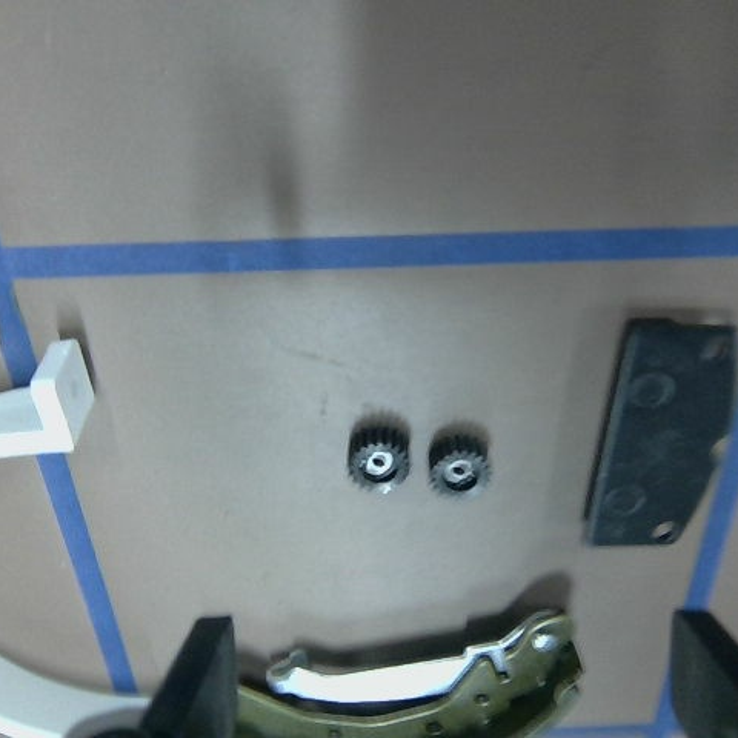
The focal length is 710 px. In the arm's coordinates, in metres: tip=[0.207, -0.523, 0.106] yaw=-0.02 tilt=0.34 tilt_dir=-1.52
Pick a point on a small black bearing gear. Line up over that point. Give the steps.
Small black bearing gear: at (377, 449)
Where the gripper would land: (423, 420)
Error right in the picture ≈ -0.016 m
Error up in the picture ≈ -0.006 m
Picture right, in the arm's axes = (cos(yaw), sin(yaw)) = (cos(-0.02), sin(-0.02)) = (1.000, -0.020)
Picture up, in the arm's axes = (-sin(yaw), cos(yaw)) = (0.020, 1.000)
Move = error right * picture right + error up * picture up = -0.016 * (1.000, -0.020) + (-0.006) * (0.020, 1.000) = (-0.016, -0.006) m
Target = tip + move = (0.207, -0.523) + (-0.016, -0.006) = (0.191, -0.529) m
Distance to move = sqrt((-0.016)^2 + (-0.006)^2) = 0.017 m
Lined up before the move (within 0.02 m)? 0.017 < 0.02, so yes
